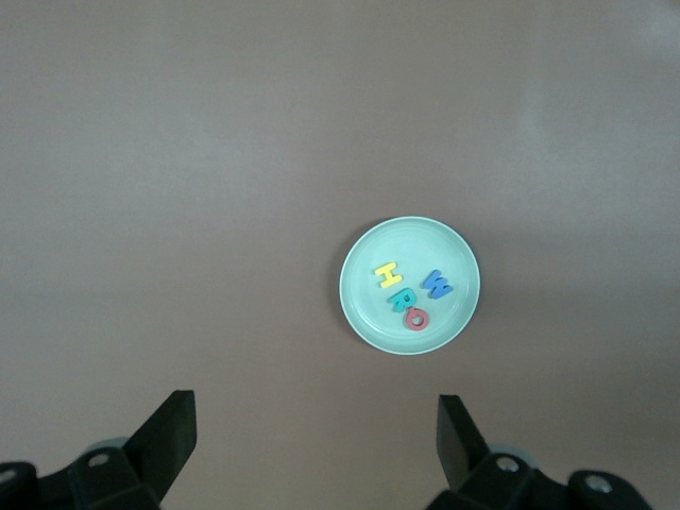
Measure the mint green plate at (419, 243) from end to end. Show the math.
Real size ~ 19.8 cm
Edges: (340, 285), (479, 285)
Apparent size = 479 - 340 = 139 px
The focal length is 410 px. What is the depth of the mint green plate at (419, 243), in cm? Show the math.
Distance = focal length * real size / apparent size = 410 * 19.8 / 139 = 58.4 cm
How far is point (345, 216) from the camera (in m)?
0.591
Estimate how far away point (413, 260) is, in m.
0.599
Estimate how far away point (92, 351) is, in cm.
60.9
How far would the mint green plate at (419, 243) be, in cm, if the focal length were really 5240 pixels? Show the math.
Distance = focal length * real size / apparent size = 5240 * 19.8 / 139 = 746.4 cm
